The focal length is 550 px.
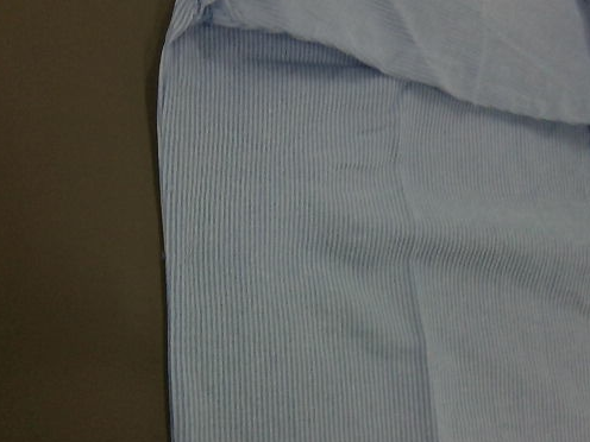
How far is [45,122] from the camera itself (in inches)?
9.80

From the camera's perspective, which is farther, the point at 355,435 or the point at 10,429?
the point at 355,435

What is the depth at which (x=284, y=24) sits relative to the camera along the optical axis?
28.3cm

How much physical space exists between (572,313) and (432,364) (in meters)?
0.110

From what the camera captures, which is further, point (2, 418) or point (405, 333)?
point (405, 333)

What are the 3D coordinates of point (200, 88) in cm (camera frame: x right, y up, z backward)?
(-4.7, 6.6, -27.8)

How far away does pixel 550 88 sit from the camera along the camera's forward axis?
366mm

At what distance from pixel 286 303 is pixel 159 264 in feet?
0.207

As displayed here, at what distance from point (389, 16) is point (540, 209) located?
5.80 inches

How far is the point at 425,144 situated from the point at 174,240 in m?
0.158

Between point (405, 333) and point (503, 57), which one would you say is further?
point (503, 57)

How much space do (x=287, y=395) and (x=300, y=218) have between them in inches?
3.41

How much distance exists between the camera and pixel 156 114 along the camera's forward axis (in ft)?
0.865

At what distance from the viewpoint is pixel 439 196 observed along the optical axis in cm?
31.9

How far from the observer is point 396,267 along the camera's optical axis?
295mm

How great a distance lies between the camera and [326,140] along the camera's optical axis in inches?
11.78

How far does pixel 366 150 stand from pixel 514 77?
0.119m

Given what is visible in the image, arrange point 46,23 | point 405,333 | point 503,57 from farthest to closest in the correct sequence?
point 503,57
point 405,333
point 46,23

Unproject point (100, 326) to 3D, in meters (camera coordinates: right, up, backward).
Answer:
(-0.086, -0.046, -0.239)

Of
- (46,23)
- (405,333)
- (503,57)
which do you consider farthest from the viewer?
(503,57)

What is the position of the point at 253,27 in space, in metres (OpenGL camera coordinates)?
(-0.021, 0.097, -0.280)

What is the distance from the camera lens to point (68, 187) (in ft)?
0.808

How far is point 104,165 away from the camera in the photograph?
253mm
